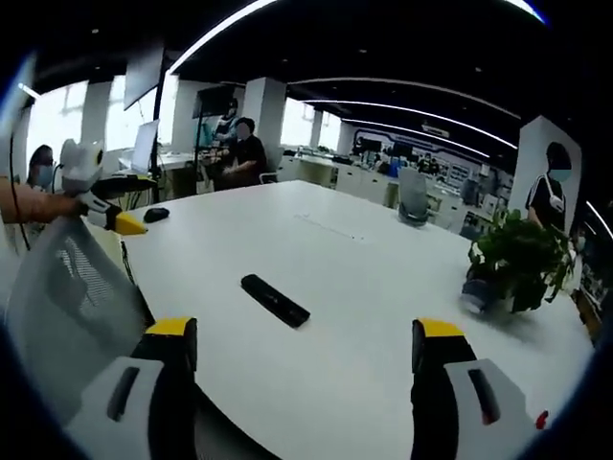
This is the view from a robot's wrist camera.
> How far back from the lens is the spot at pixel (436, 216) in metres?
2.16
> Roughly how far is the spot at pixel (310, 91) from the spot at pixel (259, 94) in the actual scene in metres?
1.45
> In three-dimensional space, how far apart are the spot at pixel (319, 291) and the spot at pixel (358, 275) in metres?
0.12
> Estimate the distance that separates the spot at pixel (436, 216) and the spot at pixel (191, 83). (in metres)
5.52
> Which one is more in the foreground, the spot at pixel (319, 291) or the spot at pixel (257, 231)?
spot at pixel (319, 291)
